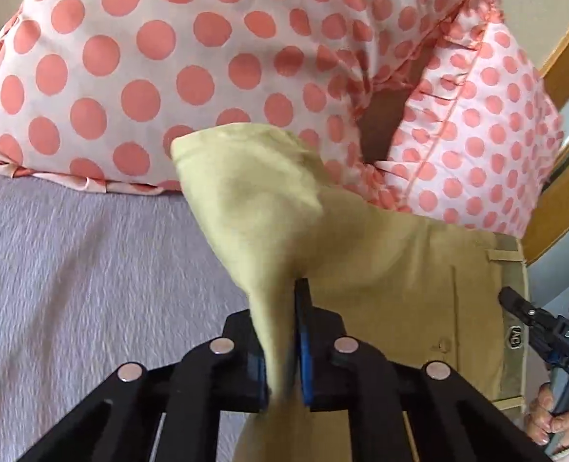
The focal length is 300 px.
- Point to the lilac bed sheet, then give the depth in m.
- (x=42, y=286), 0.133 m
- For this photo, is the spot at pixel (x=291, y=236) or the spot at pixel (x=535, y=258) closer to the camera?
- The spot at pixel (x=291, y=236).
- Let me know the depth of the khaki pants at (x=383, y=267).
- About 0.186 m.
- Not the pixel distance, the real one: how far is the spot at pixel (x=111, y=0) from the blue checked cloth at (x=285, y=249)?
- No blue checked cloth visible.
